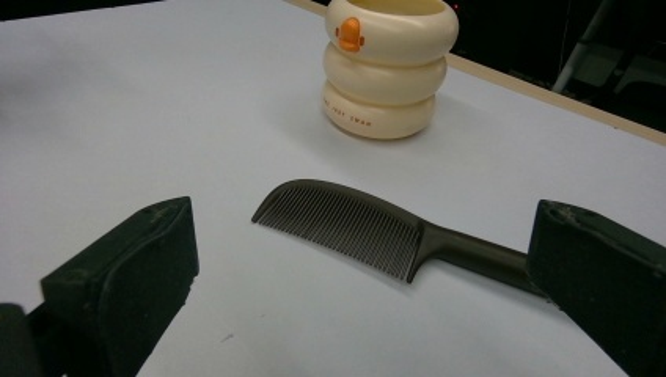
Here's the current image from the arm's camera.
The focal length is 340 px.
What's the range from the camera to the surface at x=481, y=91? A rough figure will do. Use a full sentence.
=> The estimated depth of the surface at x=481, y=91 from the camera is 372 mm.
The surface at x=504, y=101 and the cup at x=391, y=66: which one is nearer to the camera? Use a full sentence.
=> Between the surface at x=504, y=101 and the cup at x=391, y=66, the one that comes first in depth is the cup at x=391, y=66.
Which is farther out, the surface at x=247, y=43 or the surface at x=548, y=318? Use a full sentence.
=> Measured from the camera, the farther of the surface at x=247, y=43 and the surface at x=548, y=318 is the surface at x=247, y=43.
